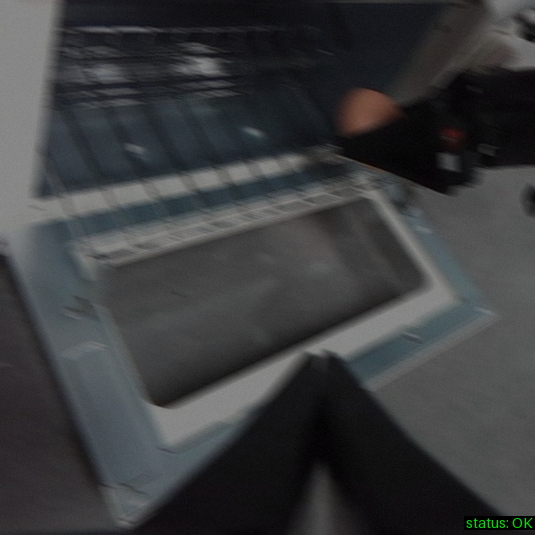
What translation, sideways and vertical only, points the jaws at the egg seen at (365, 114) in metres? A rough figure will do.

right 0.03, up 0.00

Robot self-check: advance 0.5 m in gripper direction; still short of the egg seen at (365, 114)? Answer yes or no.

No.

